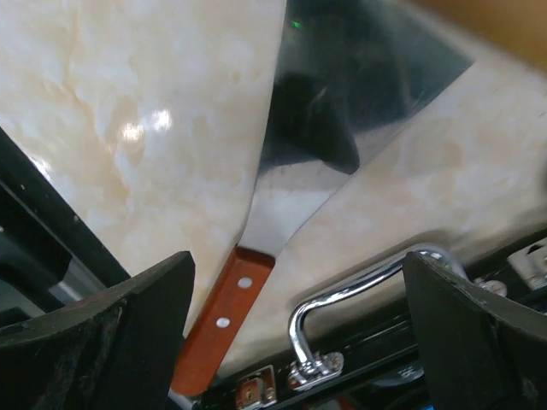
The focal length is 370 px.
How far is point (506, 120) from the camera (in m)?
0.176
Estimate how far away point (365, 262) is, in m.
0.216
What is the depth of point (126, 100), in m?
0.149
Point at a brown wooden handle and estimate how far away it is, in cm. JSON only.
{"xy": [249, 264], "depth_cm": 19.0}
